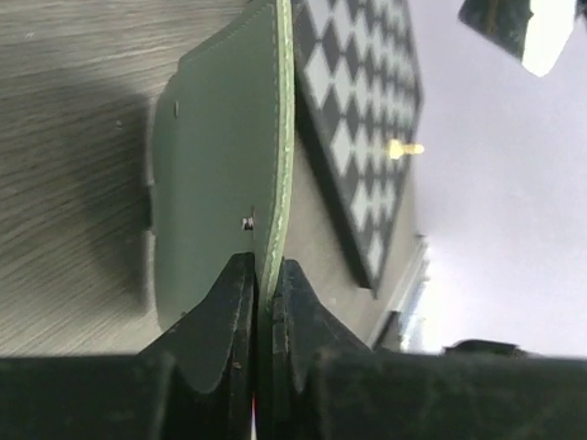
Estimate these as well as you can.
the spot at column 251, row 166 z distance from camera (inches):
5.0
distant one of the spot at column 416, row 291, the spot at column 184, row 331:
spot at column 416, row 291
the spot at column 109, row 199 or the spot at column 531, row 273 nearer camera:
spot at column 109, row 199
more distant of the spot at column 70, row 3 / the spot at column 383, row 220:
spot at column 383, row 220
